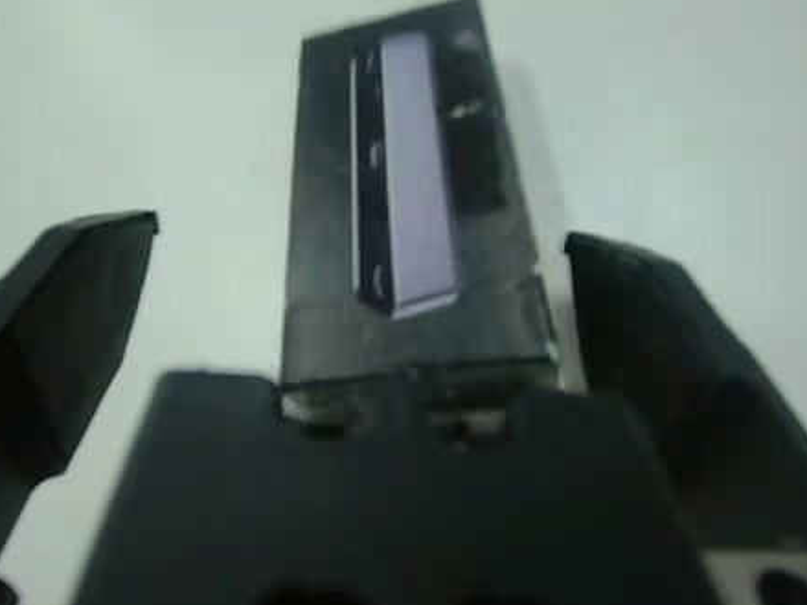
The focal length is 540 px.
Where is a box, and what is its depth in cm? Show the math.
Pixel: (414, 280)
Edge pixels: (288, 241), (522, 191)
Span in the image = √((522 - 288)² + (241 - 191)²) = 239 px
Physical span ≈ 5.4 cm
Distance = focal length × physical span / span in the image = 540 × 5.4 / 239 = 12.2 cm
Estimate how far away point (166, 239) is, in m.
0.178
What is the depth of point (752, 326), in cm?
11.2
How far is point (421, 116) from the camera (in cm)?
13.7
